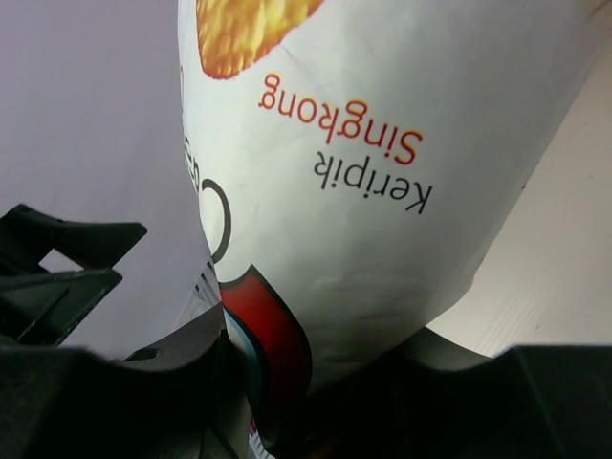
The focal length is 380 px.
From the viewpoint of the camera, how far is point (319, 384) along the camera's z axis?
8.4 cm

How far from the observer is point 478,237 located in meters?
0.078

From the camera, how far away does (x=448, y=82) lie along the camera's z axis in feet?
0.207

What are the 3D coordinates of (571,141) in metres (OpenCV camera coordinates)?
(0.243, -0.086, 0.344)

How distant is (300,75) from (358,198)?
0.023 meters

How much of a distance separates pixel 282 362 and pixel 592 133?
0.382 metres

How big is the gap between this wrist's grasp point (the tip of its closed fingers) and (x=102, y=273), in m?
0.203

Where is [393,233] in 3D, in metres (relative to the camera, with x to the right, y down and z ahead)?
(0.016, 0.000, 0.071)

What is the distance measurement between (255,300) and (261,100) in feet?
0.129

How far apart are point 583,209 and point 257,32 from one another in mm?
358

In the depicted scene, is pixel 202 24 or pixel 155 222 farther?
pixel 155 222

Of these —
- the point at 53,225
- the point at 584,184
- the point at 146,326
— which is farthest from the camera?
the point at 146,326

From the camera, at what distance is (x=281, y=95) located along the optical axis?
0.211 feet

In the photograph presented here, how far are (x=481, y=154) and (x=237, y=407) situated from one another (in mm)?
77

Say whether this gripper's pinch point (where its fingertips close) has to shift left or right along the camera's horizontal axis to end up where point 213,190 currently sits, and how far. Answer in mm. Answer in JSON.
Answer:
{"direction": "left", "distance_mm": 18}

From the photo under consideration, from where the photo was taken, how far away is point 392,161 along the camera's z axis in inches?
2.61

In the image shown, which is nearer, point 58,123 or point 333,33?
point 333,33

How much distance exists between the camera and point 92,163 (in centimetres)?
60.1

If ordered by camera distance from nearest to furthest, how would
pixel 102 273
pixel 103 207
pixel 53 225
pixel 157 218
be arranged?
pixel 102 273 < pixel 53 225 < pixel 103 207 < pixel 157 218

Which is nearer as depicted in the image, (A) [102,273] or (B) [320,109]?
(B) [320,109]

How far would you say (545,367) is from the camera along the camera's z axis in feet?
0.107

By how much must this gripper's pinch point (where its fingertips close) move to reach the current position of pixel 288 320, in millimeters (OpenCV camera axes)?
(-3, -2, -73)

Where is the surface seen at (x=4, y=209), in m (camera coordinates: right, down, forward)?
(-0.467, -0.036, 0.565)

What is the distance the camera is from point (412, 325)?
83mm

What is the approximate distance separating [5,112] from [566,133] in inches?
27.30

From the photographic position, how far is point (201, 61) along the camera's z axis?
0.234 ft

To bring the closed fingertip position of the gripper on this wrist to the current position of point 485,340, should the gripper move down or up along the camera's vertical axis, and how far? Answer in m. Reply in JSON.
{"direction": "down", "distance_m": 0.082}
